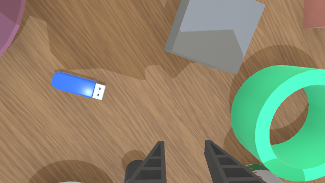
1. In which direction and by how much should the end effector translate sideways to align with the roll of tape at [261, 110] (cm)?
I'd say 6.8 cm right.
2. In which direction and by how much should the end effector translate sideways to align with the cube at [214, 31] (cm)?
I'd say 2.5 cm right.
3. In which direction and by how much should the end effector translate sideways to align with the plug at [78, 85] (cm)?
I'd say 8.9 cm left.
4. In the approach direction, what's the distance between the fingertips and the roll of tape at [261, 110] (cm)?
I'd say 4.5 cm.
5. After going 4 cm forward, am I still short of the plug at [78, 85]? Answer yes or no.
yes
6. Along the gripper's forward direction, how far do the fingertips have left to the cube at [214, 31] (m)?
I'd say 0.045 m.
